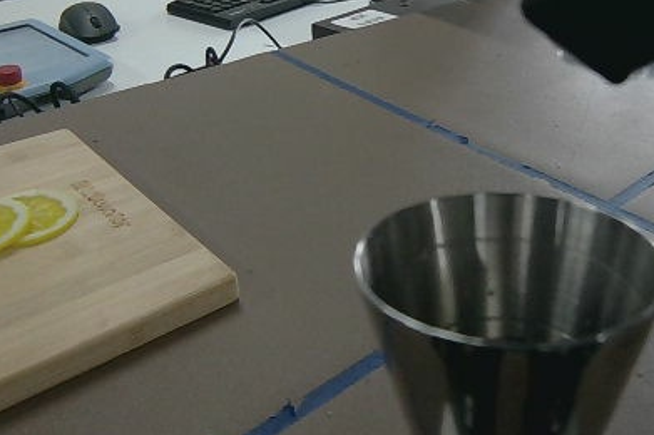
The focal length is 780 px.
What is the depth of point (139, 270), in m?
0.424
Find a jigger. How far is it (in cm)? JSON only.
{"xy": [516, 303], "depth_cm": 14.7}
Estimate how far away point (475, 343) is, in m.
0.102
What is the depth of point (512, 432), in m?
0.109
